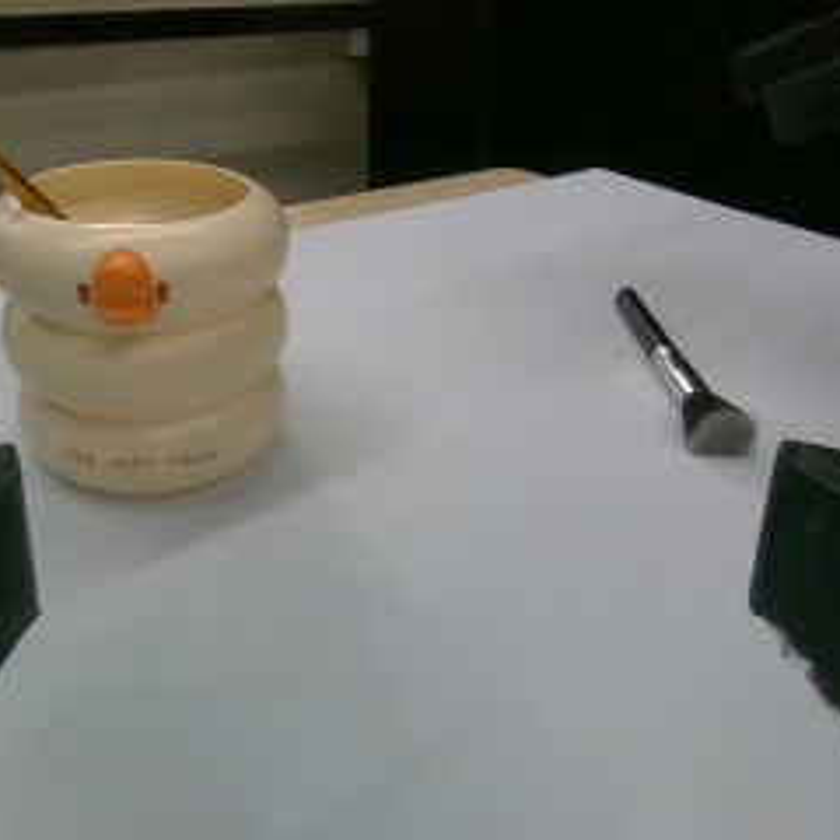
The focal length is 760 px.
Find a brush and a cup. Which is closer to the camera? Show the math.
Brush: pixel (719, 425), depth ≈ 30.1 cm
Cup: pixel (141, 316), depth ≈ 22.4 cm
Compare the depths: 22.4 < 30.1
Closer: cup
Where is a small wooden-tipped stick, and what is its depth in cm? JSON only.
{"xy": [1, 169], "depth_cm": 22.7}
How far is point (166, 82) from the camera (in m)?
1.554
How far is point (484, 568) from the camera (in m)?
0.249
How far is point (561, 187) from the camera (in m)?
0.623
